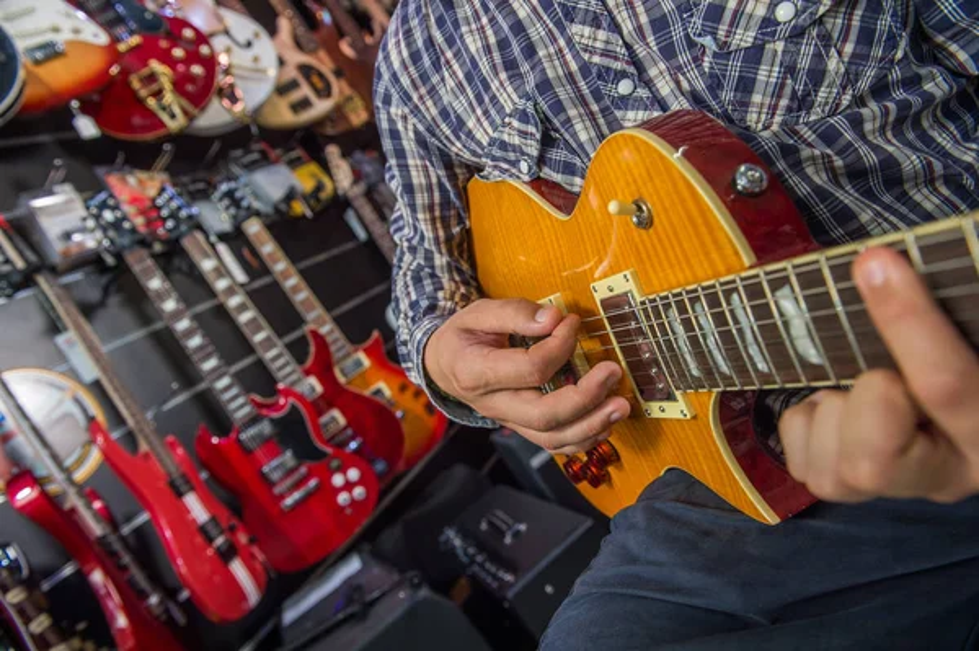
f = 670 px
(1) Wider than 70 cm? I mean the sunburst electric guitar near x=699, y=302. Write 1 for yes and 0 for no.
Solution: 0
(2) The amplifier near x=522, y=552 vs the sunburst electric guitar near x=699, y=302, which is nearer the lens?
Solution: sunburst electric guitar
(3) What is the length of the electric guitar near x=253, y=441 at its widest or tallest, whichever is longer in centimeters? Digits only.
Solution: 85
